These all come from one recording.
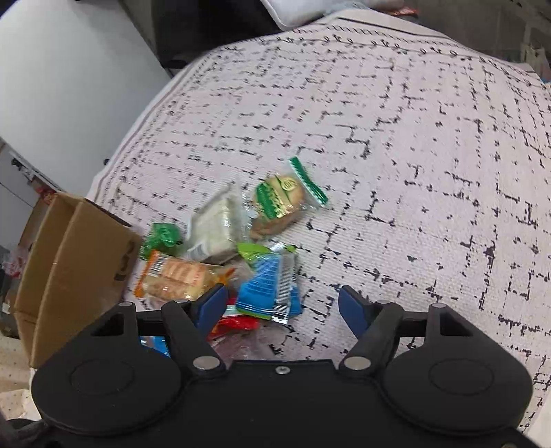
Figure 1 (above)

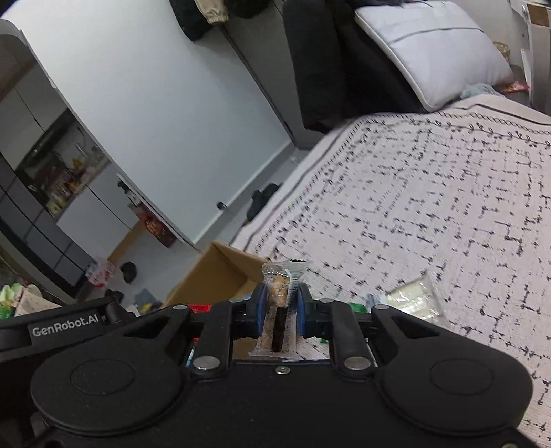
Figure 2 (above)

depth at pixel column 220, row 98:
129.3 centimeters
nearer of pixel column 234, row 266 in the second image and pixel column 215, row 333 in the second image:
Pixel column 215, row 333 in the second image
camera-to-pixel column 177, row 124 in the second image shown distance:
118.5 centimeters
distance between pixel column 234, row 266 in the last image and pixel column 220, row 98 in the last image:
122.5 centimeters
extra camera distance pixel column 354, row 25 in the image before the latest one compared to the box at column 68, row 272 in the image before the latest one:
12.2 centimeters
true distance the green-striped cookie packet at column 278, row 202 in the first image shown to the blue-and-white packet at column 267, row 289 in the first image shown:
7.3 centimeters
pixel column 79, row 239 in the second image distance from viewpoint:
188.9 centimeters
